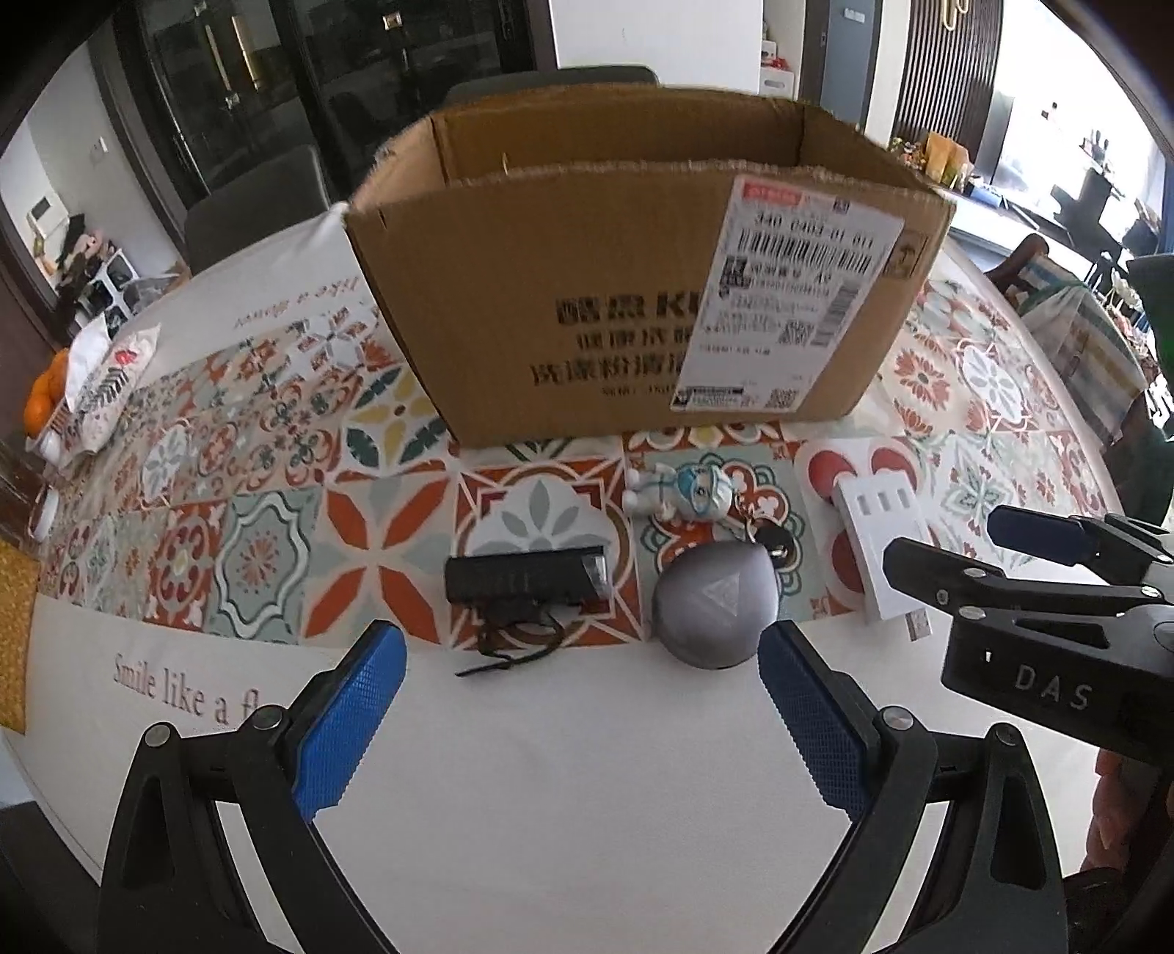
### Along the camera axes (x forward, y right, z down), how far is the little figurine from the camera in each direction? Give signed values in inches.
[7.8, 2.1, -0.1]

